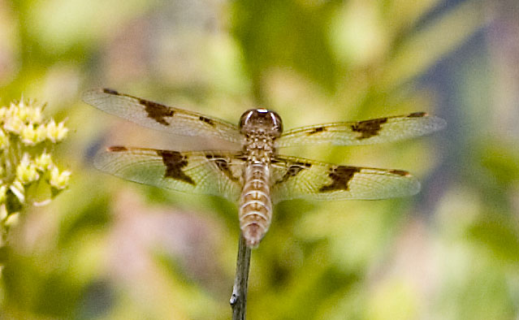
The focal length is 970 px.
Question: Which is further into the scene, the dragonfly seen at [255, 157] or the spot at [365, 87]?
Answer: The spot at [365, 87].

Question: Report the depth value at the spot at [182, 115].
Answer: 12.3 cm.

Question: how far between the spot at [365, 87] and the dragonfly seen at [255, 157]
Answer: 3.0 cm.

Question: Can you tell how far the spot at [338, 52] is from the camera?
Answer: 14.2 cm.

